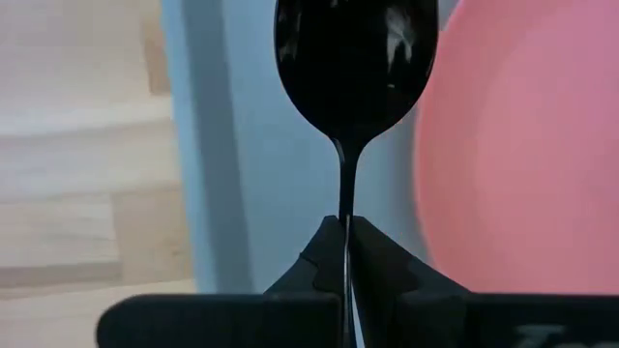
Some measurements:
Give the depth of the dark spoon @ (353,48) relative to the camera. I need it in millimetres. Return JSON. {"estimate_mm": 90}
Using depth, how far is the dark spoon @ (353,48) from the plate @ (522,145), in millimetres? Return JSON. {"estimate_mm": 143}
How far does the plate @ (522,145) lie from the point of view of this shot, in millimetres? Return JSON. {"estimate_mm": 180}
I'm checking: the spot at (534,97) further than 70 mm from the camera? Return JSON. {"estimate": true}
which one closer to camera, the spot at (333,313) or the spot at (395,270)? Return JSON. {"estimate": "spot at (333,313)"}
Estimate how far from the lens the spot at (276,101) is. I need it in millimetres. Return JSON. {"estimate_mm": 165}
What is the Euclidean distance between the spot at (395,270) and the spot at (60,97), in millimetres? Return JSON. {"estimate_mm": 176}
